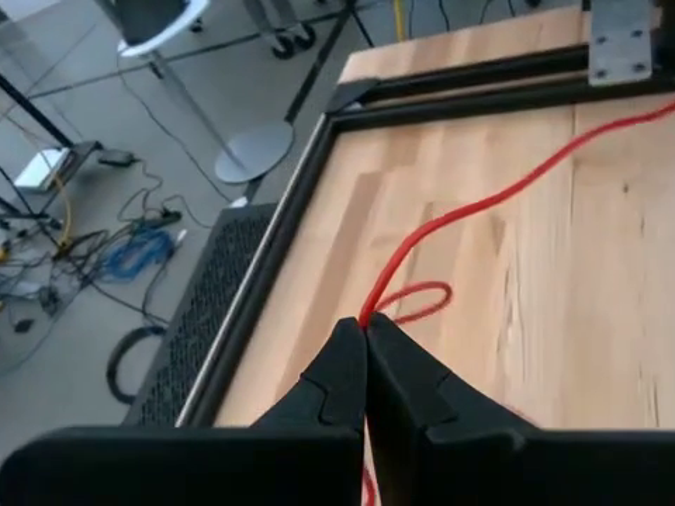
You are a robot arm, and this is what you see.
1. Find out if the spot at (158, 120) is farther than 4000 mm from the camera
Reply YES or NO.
NO
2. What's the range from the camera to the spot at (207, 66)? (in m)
Approx. 2.811 m
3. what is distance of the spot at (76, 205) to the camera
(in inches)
Approx. 95.8 in
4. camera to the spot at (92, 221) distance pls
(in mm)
Approx. 2269 mm
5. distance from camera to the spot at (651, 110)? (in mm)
Approx. 418 mm
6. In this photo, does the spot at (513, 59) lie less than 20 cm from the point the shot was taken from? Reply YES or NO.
NO
